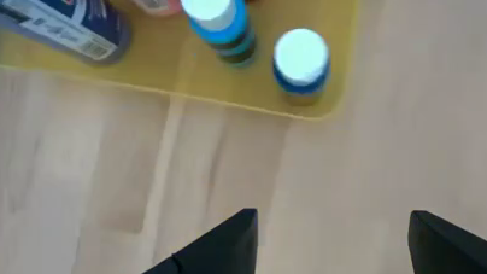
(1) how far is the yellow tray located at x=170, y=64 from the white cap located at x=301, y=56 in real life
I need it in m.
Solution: That's roughly 0.144m.
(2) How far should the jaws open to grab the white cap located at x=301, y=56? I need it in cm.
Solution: I'd estimate 2.8cm.
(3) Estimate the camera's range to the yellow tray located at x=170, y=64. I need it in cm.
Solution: It's 30.2cm away.
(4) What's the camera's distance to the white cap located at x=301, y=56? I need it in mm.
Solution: Somewhere near 201mm.
